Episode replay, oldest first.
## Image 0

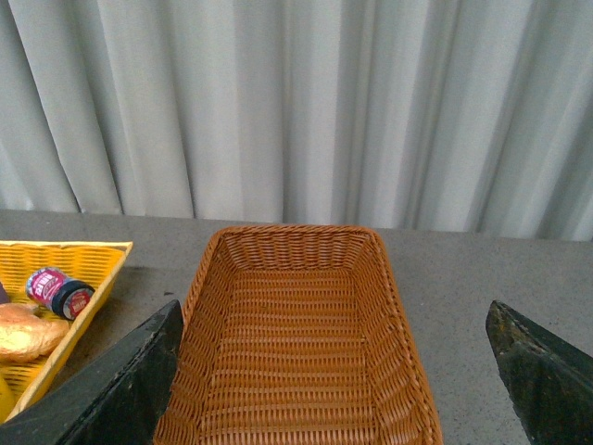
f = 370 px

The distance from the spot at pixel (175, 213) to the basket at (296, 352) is 407 mm.
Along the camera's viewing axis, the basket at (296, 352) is 417 mm out.
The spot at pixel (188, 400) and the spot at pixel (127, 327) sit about 169 mm from each other.
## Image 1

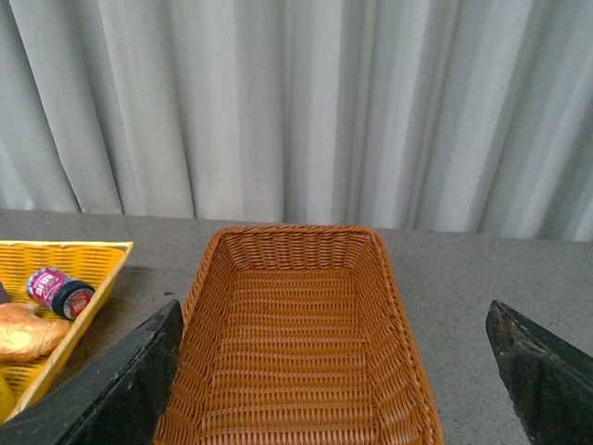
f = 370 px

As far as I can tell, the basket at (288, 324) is 454 mm from the camera.
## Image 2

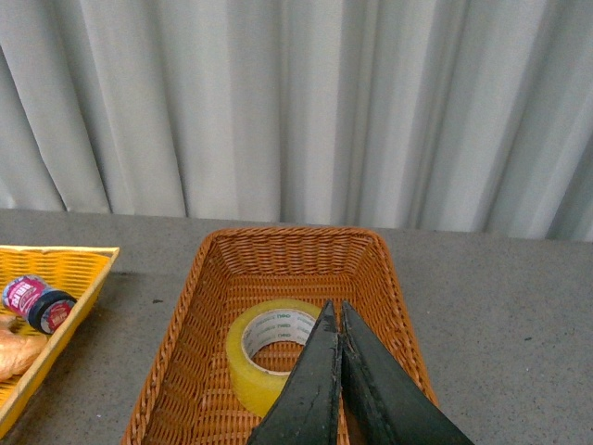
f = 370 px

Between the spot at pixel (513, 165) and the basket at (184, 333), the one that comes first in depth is the basket at (184, 333).
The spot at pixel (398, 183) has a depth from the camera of 608 mm.
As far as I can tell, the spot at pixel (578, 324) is 457 mm from the camera.
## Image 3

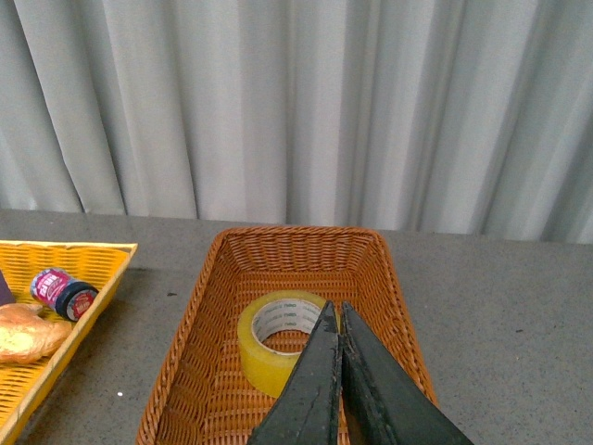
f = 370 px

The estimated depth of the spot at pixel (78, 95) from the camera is 588 mm.
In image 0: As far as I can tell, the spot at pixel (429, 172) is 663 mm from the camera.
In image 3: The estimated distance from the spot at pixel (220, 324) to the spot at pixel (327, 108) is 363 mm.
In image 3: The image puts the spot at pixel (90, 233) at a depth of 665 mm.
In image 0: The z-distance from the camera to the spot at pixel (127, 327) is 466 mm.
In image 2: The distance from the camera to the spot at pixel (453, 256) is 579 mm.
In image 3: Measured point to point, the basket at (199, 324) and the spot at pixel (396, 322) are 213 mm apart.
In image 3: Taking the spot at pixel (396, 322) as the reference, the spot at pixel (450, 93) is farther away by 194 mm.
